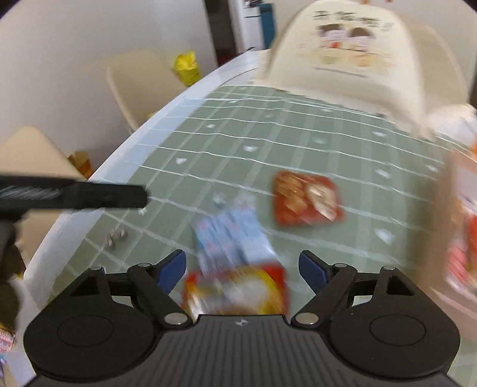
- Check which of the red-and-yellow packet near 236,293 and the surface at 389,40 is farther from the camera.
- The surface at 389,40 lies farther out.
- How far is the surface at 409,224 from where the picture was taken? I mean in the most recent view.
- 20.3 cm, roughly.
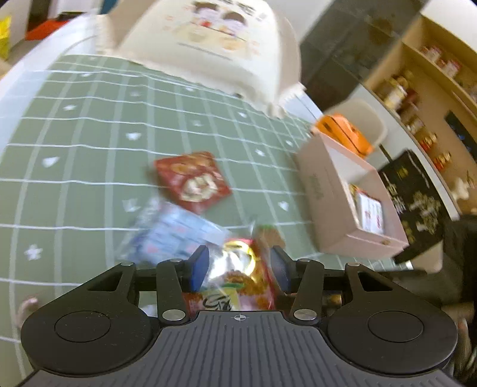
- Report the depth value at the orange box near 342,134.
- Roughly 47.4 cm from the viewpoint.
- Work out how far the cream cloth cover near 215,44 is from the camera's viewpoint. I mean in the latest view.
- Close to 38.0 cm.
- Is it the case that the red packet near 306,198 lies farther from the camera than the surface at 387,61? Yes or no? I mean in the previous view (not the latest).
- no
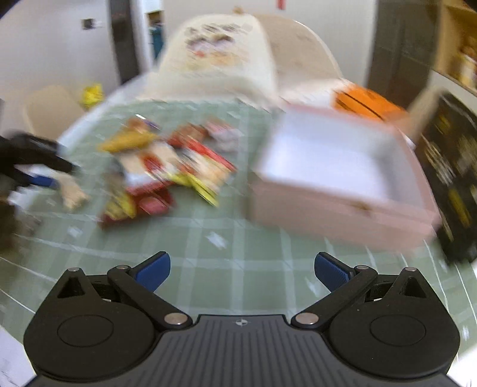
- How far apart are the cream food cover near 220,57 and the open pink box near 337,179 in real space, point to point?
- It's about 41.0 cm.
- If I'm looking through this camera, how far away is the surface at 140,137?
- Its depth is about 28.3 cm.
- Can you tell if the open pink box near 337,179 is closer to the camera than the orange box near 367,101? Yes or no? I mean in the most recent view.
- yes
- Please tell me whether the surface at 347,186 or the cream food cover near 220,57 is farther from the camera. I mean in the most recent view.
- That would be the cream food cover near 220,57.
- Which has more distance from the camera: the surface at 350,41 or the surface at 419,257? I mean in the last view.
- I'd go with the surface at 350,41.
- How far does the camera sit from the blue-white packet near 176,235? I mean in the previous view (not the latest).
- Maybe 18.8 cm.
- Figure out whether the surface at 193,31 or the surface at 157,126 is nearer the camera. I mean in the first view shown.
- The surface at 157,126 is closer to the camera.
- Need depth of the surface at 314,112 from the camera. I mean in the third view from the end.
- Approximately 37.0 cm.
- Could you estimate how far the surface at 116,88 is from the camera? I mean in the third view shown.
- Approximately 250.4 cm.
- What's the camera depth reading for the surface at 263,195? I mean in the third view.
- 20.8 cm.
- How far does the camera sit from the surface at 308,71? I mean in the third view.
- Around 67.5 cm.
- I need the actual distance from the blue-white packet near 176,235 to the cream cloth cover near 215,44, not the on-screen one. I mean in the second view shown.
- Around 39.6 cm, point to point.
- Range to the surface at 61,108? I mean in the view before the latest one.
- Somewhere near 21.0 cm.
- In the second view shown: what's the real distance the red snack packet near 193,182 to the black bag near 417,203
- I get 47.0 cm.
